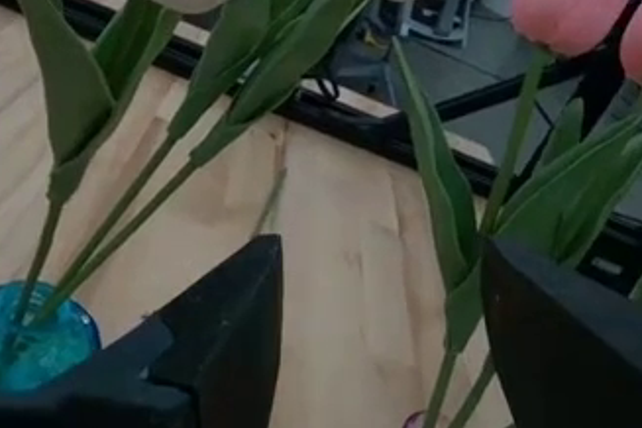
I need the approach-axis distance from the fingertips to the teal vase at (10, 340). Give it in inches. 5.1
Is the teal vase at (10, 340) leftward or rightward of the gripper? left
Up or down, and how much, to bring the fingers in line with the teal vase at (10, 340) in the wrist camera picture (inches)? down 4.3
